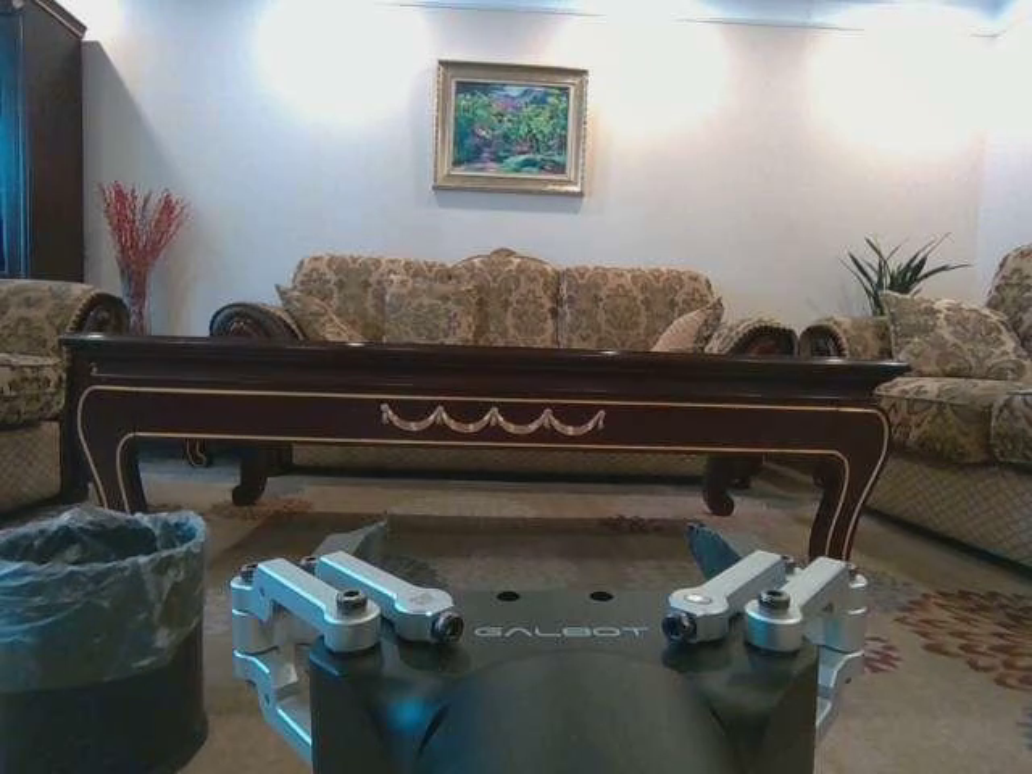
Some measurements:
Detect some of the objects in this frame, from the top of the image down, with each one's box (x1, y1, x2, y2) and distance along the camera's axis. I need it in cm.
1. dark wooden cabinet: [0, 0, 85, 281], 289.9 cm
2. framed painting: [434, 61, 587, 195], 330.1 cm
3. green potted plant: [843, 234, 969, 316], 321.5 cm
4. floral sofa: [800, 245, 1032, 566], 163.8 cm
5. patterned cushion: [987, 245, 1032, 352], 220.2 cm
6. floral sofa: [210, 248, 797, 477], 306.2 cm
7. patterned cushion: [452, 248, 560, 347], 306.3 cm
8. patterned cushion: [292, 255, 450, 342], 301.7 cm
9. patterned cushion: [558, 266, 714, 350], 303.4 cm
10. patterned cushion: [384, 276, 477, 345], 287.1 cm
11. floral sofa: [0, 281, 127, 514], 173.4 cm
12. patterned cushion: [276, 285, 361, 342], 256.0 cm
13. patterned cushion: [882, 293, 1032, 382], 200.3 cm
14. patterned cushion: [653, 298, 724, 352], 269.5 cm
15. dark wooden coffee table: [63, 334, 906, 558], 126.7 cm
16. patterned cushion: [876, 377, 1022, 464], 162.2 cm
17. patterned cushion: [990, 389, 1032, 464], 144.3 cm
18. patterned carpet: [145, 463, 1032, 774], 97.5 cm
19. trash can: [0, 508, 206, 774], 65.5 cm

